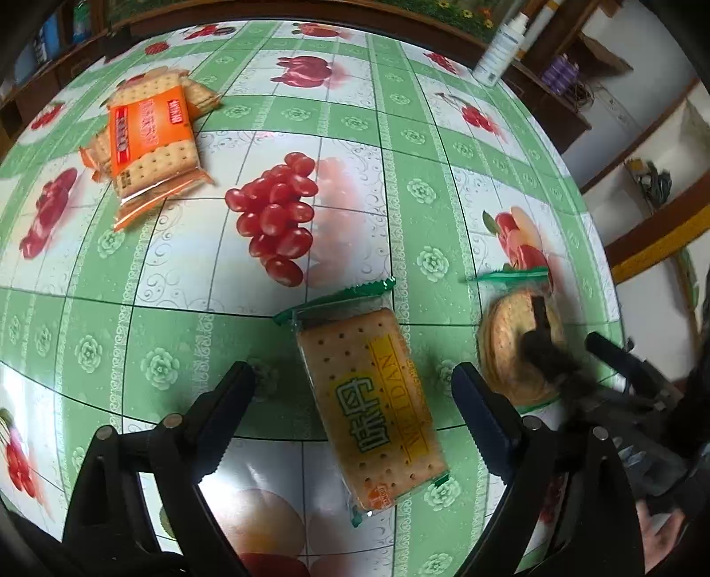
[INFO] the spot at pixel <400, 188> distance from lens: 7in.
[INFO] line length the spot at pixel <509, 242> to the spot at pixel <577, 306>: 4in.
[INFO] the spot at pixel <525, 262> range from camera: 7in.
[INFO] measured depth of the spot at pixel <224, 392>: 3in.
